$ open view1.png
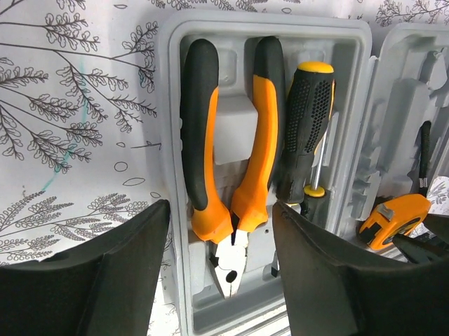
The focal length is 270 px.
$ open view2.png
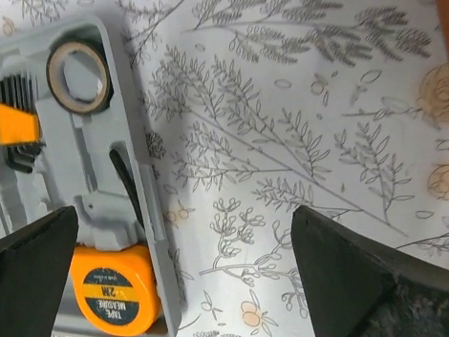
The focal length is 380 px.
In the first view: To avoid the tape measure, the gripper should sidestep left.
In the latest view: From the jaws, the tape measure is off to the left as seen in the photo.
